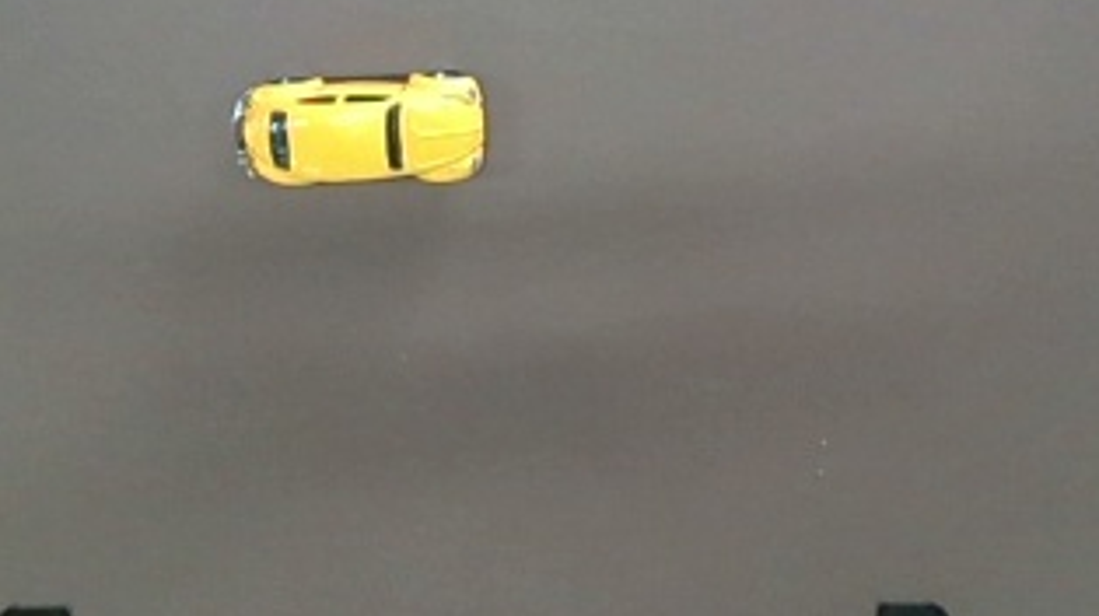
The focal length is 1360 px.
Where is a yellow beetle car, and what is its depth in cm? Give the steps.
Location: (309, 131)
Opposite edges: (236, 127), (484, 127)
Span in pixels = 484 - 236 = 248 px
Actual span ≈ 10.9 cm
Depth = focal length · actual span / span in pixels = 1360 · 10.9 / 248 = 59.8 cm
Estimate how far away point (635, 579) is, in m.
0.663
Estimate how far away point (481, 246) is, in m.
0.631
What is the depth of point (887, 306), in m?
0.642
